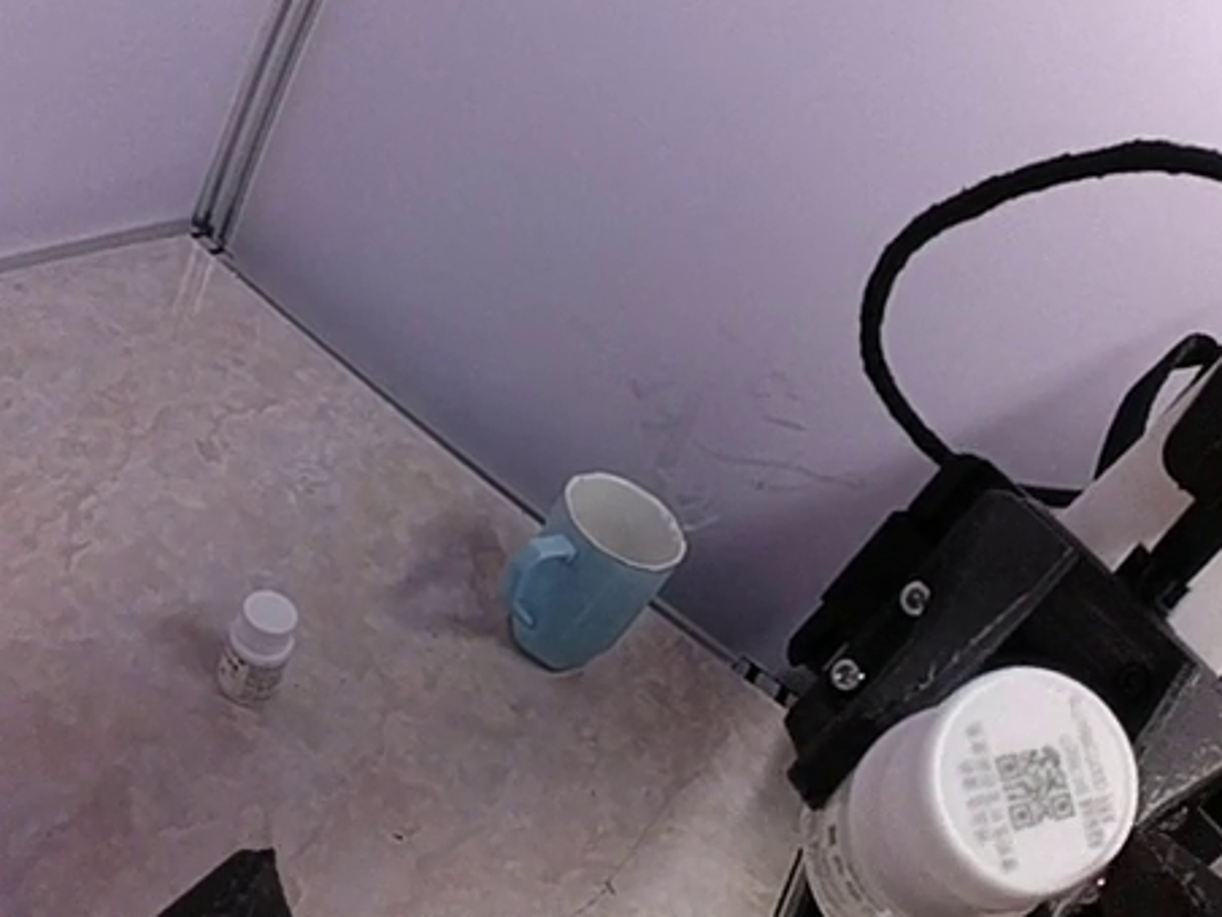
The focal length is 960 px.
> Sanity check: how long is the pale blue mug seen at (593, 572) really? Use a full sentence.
The real-world length of the pale blue mug seen at (593, 572) comes to approximately 13.1 cm.
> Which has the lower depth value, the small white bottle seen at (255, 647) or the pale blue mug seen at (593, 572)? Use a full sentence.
Between the small white bottle seen at (255, 647) and the pale blue mug seen at (593, 572), the one closer to the camera is the small white bottle.
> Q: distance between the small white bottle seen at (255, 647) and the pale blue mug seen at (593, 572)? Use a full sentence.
A string stretched from the small white bottle seen at (255, 647) to the pale blue mug seen at (593, 572) would measure 19.7 cm.
